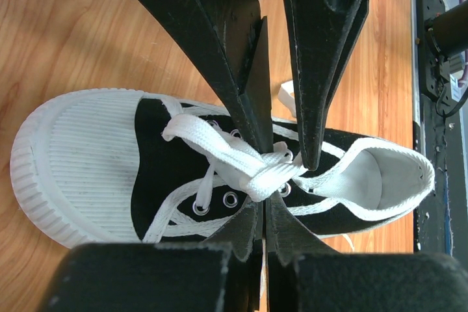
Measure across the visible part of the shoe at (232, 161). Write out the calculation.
True span ≈ 22.4 cm
Edges: (10, 171), (419, 153)
Span in the image = √((419 - 10)² + (171 - 153)²) = 409 px
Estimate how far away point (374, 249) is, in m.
0.28
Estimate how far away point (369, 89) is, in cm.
32.1
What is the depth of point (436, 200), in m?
0.36
